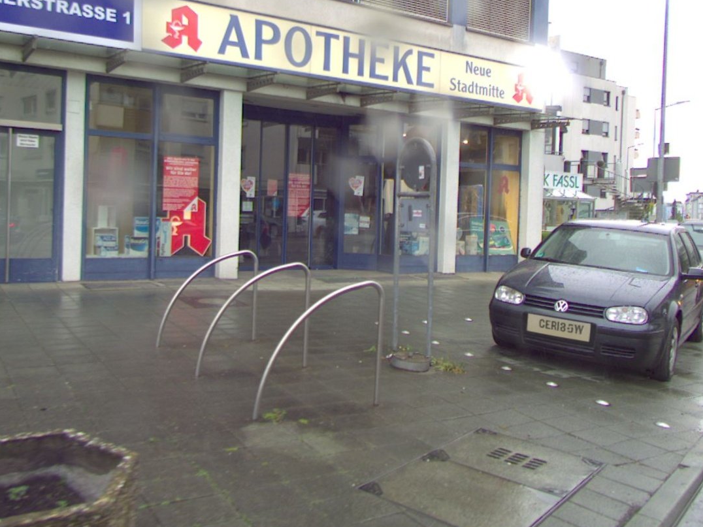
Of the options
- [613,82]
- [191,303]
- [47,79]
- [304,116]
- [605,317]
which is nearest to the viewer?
[605,317]

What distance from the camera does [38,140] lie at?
885 cm

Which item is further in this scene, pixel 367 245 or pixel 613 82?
pixel 613 82

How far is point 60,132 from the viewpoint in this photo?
904 centimetres

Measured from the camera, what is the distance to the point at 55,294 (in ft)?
27.7

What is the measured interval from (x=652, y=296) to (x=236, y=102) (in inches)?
269

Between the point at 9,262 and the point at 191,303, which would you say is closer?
the point at 191,303

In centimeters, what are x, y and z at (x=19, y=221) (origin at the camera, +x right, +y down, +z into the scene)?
(-546, -66, 1015)

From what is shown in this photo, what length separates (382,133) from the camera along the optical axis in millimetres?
16122

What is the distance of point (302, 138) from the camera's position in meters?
17.4

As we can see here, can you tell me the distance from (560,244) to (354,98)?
192 inches

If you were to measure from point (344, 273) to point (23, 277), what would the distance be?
567 centimetres

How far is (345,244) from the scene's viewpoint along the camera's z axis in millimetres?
13456

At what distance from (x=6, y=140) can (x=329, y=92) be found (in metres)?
5.52

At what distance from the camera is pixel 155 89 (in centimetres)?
977

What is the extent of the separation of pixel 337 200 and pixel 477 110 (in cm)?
333

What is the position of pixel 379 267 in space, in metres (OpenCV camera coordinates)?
(0.56, 0.06, 13.24)

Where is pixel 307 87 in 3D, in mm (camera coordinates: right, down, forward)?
(-771, -2966, 11187)

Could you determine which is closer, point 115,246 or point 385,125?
point 115,246

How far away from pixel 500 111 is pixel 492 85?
65cm

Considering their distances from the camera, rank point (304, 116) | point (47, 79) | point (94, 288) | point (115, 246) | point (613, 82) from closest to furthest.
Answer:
point (94, 288) → point (47, 79) → point (115, 246) → point (304, 116) → point (613, 82)

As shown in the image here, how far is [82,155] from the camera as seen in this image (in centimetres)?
1134

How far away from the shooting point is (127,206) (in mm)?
11858
